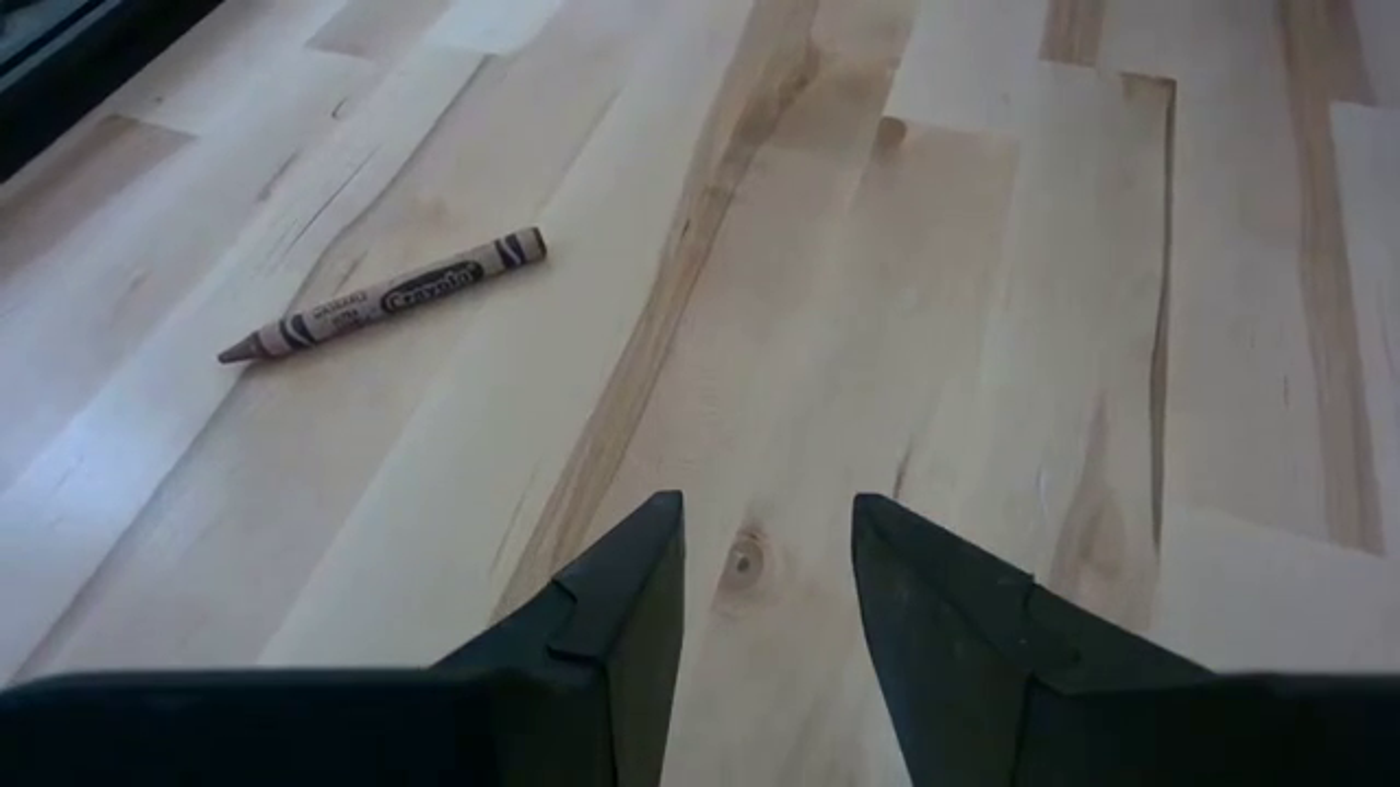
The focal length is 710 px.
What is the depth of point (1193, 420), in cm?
16.6
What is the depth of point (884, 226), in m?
0.20
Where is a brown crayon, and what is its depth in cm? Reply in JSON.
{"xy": [342, 315], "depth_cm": 19.3}
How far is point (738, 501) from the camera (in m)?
0.16
